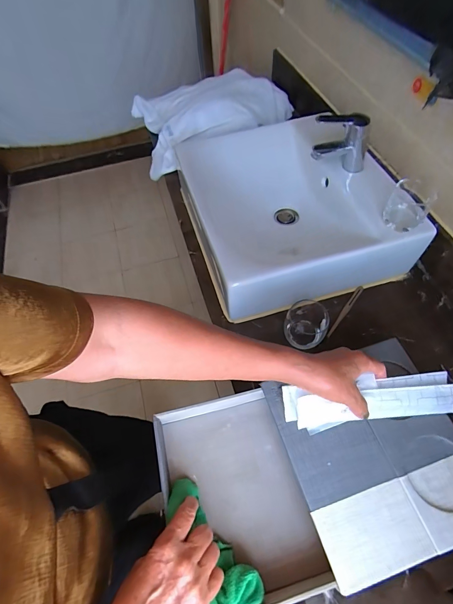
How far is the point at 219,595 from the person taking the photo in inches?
13.36

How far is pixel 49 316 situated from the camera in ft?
0.806

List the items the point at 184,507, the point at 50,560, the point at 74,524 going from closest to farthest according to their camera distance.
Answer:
the point at 50,560 → the point at 74,524 → the point at 184,507

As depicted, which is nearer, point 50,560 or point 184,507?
point 50,560

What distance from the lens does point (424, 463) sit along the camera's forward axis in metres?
0.399

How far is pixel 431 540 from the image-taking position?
0.354 meters

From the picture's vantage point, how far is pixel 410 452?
40.7cm

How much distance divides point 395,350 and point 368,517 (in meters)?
0.227

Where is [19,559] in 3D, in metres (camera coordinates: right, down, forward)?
(-0.143, 0.179, 0.217)

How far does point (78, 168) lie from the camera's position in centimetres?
196.5

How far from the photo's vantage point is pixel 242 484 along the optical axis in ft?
1.454

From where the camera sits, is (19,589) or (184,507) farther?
(184,507)

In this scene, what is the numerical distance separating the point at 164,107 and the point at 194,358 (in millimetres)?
966

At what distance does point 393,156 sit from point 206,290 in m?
0.567

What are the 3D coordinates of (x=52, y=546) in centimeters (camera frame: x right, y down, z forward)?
(-13.4, 18.9, 24.1)

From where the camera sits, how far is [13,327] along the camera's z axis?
0.732 feet

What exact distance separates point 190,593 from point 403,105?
3.062ft

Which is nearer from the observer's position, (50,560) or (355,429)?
(50,560)

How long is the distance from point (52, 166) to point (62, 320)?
6.634 feet

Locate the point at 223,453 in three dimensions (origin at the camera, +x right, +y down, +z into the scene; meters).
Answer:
(-0.004, 0.226, 0.464)

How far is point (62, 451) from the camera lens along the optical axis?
0.346 metres

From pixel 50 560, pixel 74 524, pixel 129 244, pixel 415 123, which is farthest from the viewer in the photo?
pixel 129 244

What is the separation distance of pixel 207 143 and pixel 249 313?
46.7 centimetres
